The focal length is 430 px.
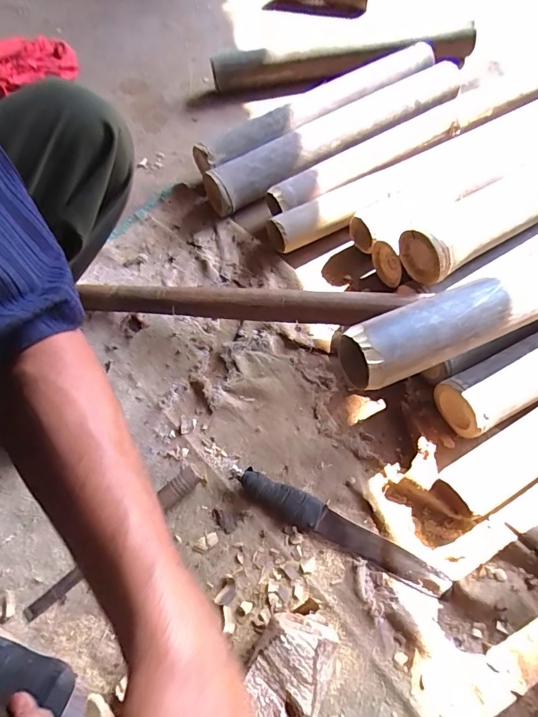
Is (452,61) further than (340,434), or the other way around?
(452,61)

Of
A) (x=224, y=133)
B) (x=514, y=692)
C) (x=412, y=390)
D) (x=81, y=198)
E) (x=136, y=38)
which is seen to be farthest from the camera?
(x=136, y=38)

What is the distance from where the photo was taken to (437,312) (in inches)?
16.78

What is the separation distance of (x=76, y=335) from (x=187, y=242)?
0.468 meters

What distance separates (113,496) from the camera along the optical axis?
0.228 meters

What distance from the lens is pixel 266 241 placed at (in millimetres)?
715

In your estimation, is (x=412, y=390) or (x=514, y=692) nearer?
(x=514, y=692)

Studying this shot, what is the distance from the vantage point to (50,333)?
287 mm

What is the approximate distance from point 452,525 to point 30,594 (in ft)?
1.609

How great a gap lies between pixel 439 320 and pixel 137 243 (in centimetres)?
52.9

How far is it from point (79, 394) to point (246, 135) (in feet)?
2.213

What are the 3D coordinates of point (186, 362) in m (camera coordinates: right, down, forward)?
(-0.120, 0.006, 0.625)

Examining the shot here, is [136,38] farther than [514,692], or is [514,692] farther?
[136,38]

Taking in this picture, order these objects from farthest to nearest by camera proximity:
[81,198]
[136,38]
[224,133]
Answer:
[136,38], [224,133], [81,198]

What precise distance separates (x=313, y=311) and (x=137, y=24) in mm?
1015

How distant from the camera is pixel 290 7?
1118mm

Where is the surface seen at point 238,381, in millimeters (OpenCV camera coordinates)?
(-43, 32, 605)

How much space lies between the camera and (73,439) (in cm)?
24.7

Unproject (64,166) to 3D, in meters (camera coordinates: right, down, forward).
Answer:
(-0.173, -0.163, 0.365)

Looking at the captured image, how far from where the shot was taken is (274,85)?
2.848 ft

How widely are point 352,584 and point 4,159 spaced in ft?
1.627

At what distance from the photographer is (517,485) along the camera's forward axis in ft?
1.631

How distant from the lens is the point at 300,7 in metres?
1.099
